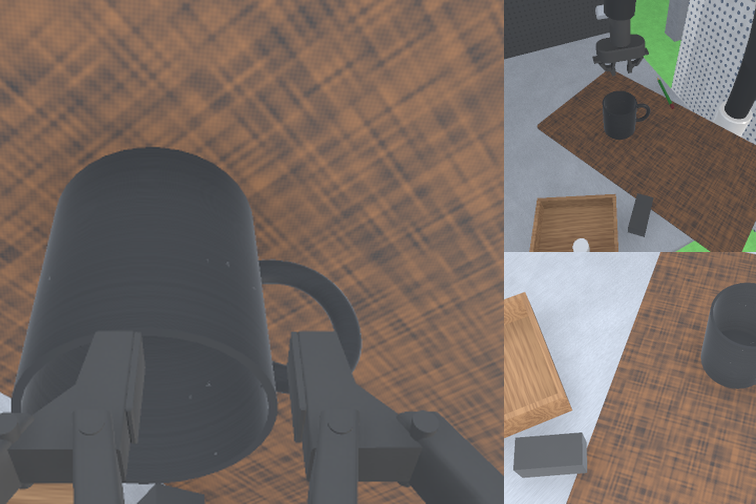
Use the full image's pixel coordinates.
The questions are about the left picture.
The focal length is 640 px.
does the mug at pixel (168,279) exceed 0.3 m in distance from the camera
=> No
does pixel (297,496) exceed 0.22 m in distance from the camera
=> Yes
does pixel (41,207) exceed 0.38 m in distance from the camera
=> No
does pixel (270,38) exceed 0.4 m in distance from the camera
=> No
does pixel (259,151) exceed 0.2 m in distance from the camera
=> Yes
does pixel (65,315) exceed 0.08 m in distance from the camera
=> Yes
